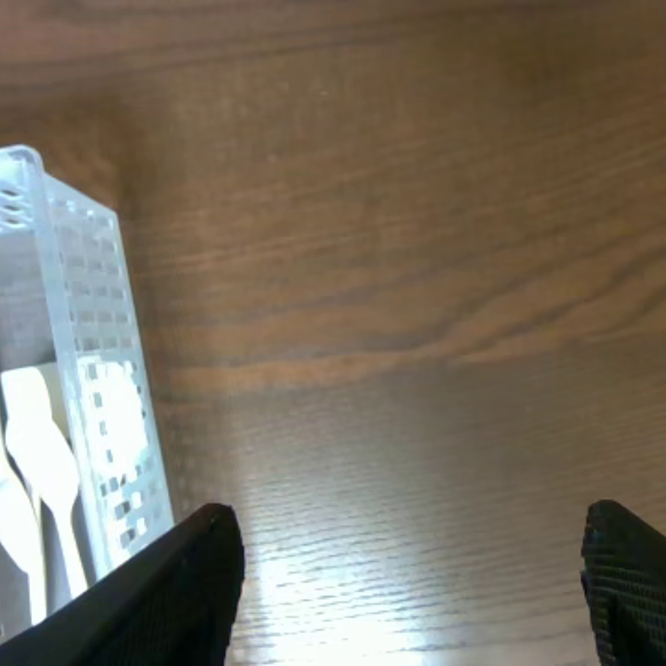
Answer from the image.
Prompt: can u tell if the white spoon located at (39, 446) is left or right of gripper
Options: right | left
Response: left

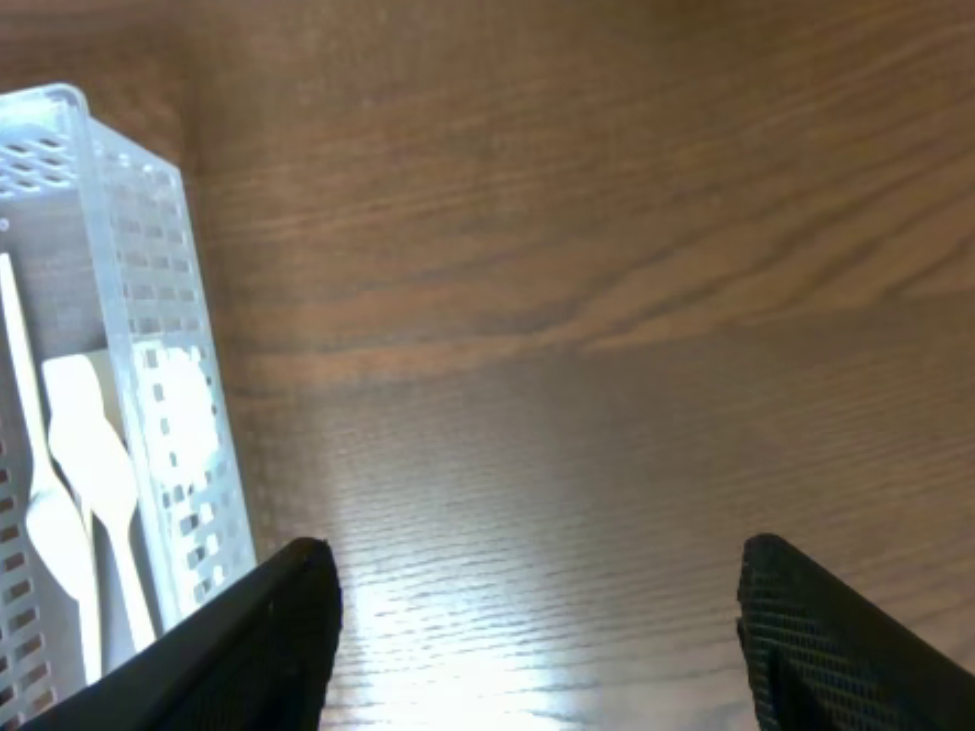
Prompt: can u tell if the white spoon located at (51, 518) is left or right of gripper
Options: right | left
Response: left

